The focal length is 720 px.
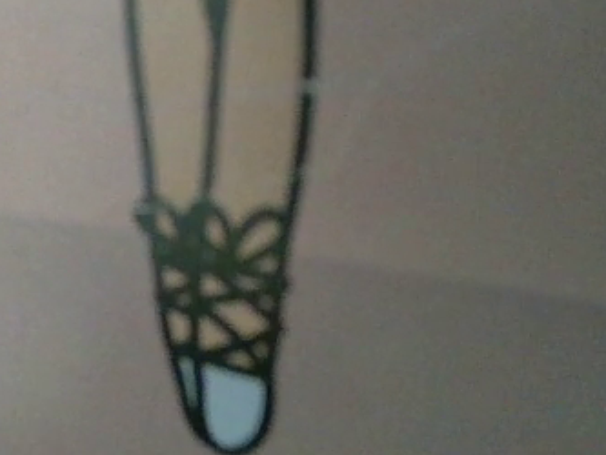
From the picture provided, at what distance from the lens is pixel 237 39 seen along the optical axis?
0.024 metres

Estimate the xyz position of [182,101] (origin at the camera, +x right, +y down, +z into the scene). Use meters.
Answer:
(-0.004, -0.005, 0.026)

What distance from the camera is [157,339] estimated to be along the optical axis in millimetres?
30

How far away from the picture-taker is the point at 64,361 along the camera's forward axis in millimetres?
31

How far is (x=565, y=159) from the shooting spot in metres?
0.023

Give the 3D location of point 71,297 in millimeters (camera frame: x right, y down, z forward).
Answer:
(-10, 3, 30)

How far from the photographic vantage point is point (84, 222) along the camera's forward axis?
29 mm

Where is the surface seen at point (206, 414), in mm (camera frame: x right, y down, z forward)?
(-4, 8, 30)

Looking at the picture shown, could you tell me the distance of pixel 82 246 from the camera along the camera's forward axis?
0.029m

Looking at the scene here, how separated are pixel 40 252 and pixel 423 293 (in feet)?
0.051

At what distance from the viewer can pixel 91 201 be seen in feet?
0.092

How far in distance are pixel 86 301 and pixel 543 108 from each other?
19 millimetres

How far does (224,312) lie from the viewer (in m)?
0.028

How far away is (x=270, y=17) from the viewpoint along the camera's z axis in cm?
2.4
